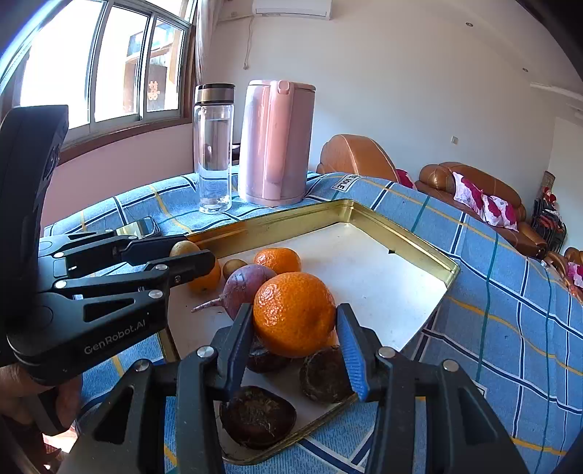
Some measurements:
i need the depth for the gold metal tray seen at (452, 272)
Use centimeters.
In this image, the depth of the gold metal tray seen at (452, 272) is roughly 22.1 cm.
depth of the purple-red root vegetable seen at (248, 288)
Use centimeters.
The purple-red root vegetable seen at (248, 288) sits 15.7 cm from the camera.
I need to know: is the matte pink kettle seen at (276, 142) nearer the camera than the big orange seen at (294, 314) is? Yes or no?
No
what is distance between the gold metal tray seen at (452, 272) and the big orange seen at (294, 314)
Use centimeters.
The gold metal tray seen at (452, 272) and the big orange seen at (294, 314) sit about 22.4 cm from each other.
How far from the camera would you say the point at (329, 181) is (centimeters)?
The point at (329, 181) lies at roughly 44.8 cm from the camera.
